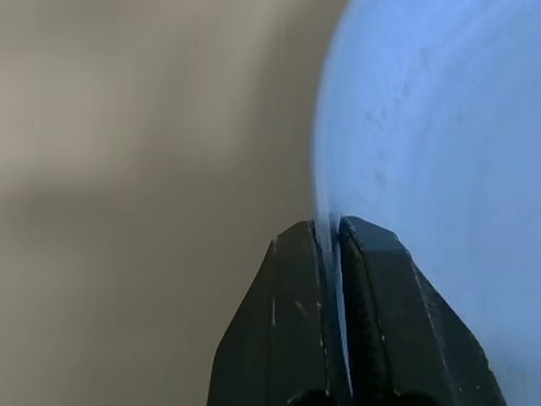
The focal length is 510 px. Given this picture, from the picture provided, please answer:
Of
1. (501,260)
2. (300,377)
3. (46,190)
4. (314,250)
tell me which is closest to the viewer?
(300,377)

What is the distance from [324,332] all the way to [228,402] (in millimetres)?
15

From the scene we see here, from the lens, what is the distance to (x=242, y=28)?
139mm

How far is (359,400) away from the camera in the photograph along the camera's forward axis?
0.071 m

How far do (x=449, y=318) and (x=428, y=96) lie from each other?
0.067 metres

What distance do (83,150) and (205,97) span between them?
3.5 cm

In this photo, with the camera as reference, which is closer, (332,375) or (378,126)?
(332,375)

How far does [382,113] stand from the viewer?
0.119 meters

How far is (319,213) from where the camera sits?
110mm

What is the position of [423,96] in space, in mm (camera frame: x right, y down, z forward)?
(37, -26, 121)

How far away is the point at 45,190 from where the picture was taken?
0.131m

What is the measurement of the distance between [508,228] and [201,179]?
7.4cm

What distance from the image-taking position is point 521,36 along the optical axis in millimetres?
125

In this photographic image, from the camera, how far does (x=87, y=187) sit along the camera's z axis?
130 millimetres

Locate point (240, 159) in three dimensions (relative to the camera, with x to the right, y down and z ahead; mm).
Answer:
(-8, -11, 129)

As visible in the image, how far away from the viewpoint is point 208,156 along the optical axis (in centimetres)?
13.1

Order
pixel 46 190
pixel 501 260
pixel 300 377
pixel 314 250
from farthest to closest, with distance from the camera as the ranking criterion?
pixel 46 190
pixel 501 260
pixel 314 250
pixel 300 377

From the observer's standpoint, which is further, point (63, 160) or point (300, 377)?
point (63, 160)

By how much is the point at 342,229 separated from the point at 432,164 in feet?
0.130

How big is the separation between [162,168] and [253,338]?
2.88 inches

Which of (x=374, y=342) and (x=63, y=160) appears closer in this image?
(x=374, y=342)

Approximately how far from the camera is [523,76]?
4.84 inches

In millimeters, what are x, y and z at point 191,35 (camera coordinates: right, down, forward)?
(-22, -47, 140)
